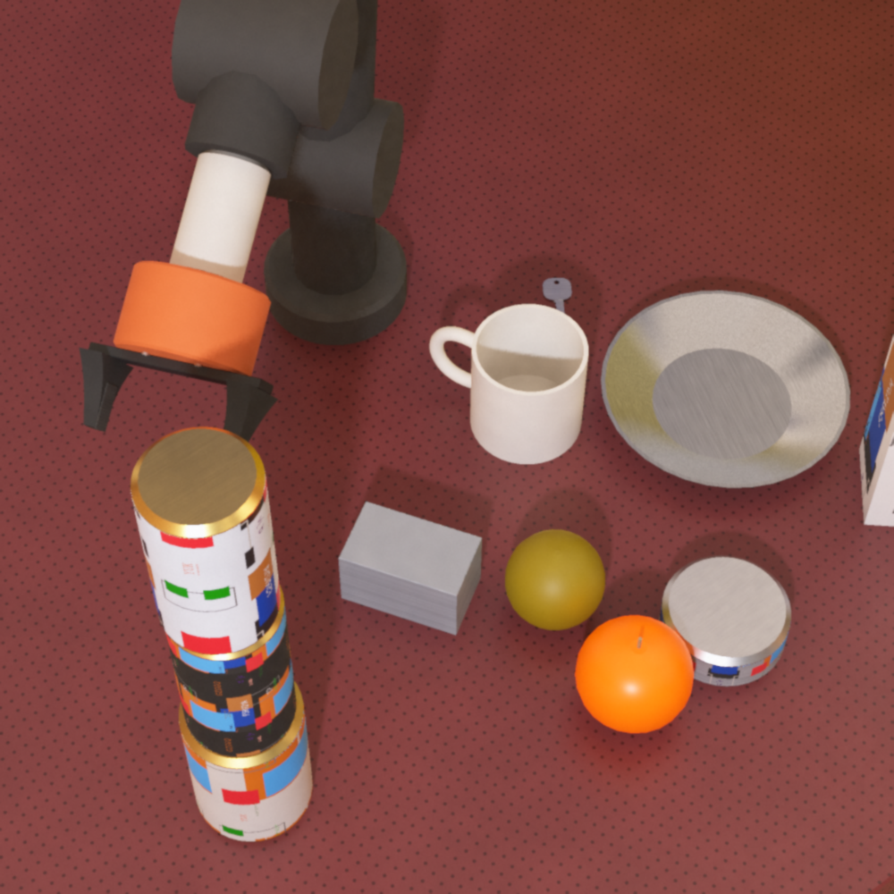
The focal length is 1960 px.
Can you tell how far the mug at 523,365 is from the camera? Answer in a sentence. -> That's 1.43m.
distance from camera to the plate at 725,389? Tell me briefly. -> 1.43m.
In the actual world, the spot at 541,456 is how far from the mug at 523,365? Tell me briefly. -> 0.08m
From the camera, how far is the key at 557,291? Answer in a sentence. -> That's 1.49m.
Guess how far the spot at 364,291 is from the lens. Tell me briefly. -> Somewhere near 1.45m.
Give me the direct distance from the plate at 725,389 to the can at 728,618. Tell me briefly. -> Looks like 0.22m.
depth of the spot at 164,187
Answer in a sentence. -> It's roughly 1.55m from the lens.
